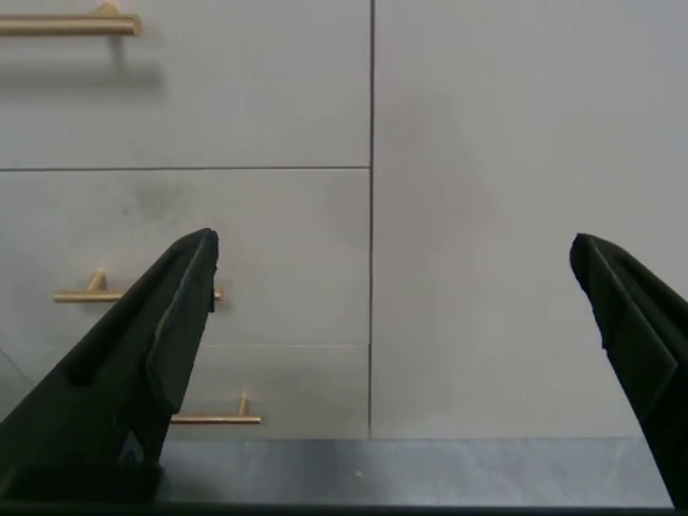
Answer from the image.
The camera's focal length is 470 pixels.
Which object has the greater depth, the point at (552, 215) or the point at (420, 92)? The point at (552, 215)
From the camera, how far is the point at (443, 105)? 0.305 m
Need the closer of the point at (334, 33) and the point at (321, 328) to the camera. The point at (334, 33)
